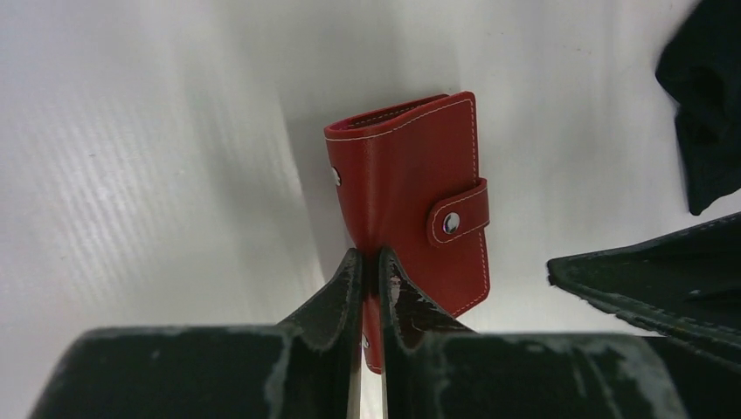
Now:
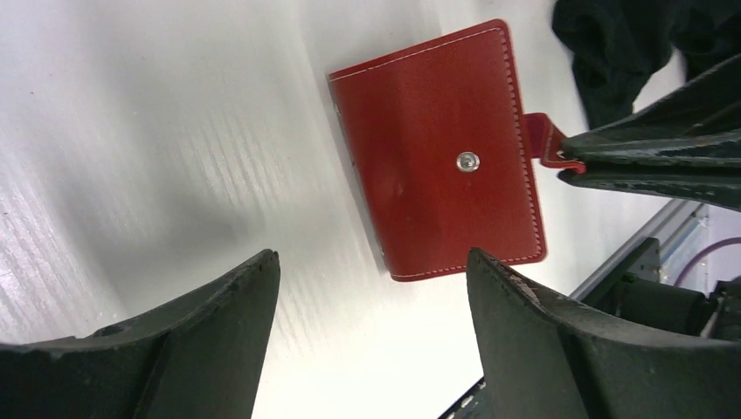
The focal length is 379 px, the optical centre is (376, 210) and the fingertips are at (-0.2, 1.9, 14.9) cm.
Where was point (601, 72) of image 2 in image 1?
[713, 128]
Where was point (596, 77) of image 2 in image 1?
[706, 132]
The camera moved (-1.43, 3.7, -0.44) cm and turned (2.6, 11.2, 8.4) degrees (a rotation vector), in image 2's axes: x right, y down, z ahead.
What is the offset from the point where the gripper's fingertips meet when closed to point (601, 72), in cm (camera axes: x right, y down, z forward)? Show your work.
In image 1: (713, 128)
Lens distortion: small
Corrected for the turn = (713, 128) rotated by (-2.6, -11.2, -8.4) degrees = (585, 119)
Parallax in y = 119 - 72 = 47 px
Pixels from centre = 119 - 210 = -91 px
Depth = (focal length * move down - pixels from centre * move ahead) / parallax = (379 * 3.7 - (-91) * (-0.44)) / 47 = (1402.3 - 40.04) / 47 = 1362.26 / 47 = 29.0 cm
Right of the camera ≈ 17.5 cm
Down from the camera ≈ -10.7 cm
Offset = (right, down, depth) - fingertips = (17.5, -10.7, 29.0) - (-0.2, 1.9, 14.9) = (17.7, -12.6, 14.1) cm
Would the fingertips close on that exact spot? no
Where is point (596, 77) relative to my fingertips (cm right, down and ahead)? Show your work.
In image 1: (706, 132)
Lens distortion: small
Corrected for the turn = (706, 132) rotated by (-2.6, -11.2, -8.4) degrees = (580, 123)
Parallax in y = 123 - 77 = 46 px
Pixels from centre = 123 - 210 = -87 px
Depth = (focal length * move down - pixels from centre * move ahead) / parallax = (379 * 3.7 - (-87) * (-0.44)) / 46 = (1402.3 - 38.28) / 46 = 1364.02 / 46 = 29.7 cm
Right of the camera ≈ 17.5 cm
Down from the camera ≈ -10.6 cm
Offset = (right, down, depth) - fingertips = (17.5, -10.6, 29.7) - (-0.2, 1.9, 14.9) = (17.7, -12.5, 14.8) cm
Would the fingertips close on that exact spot? no
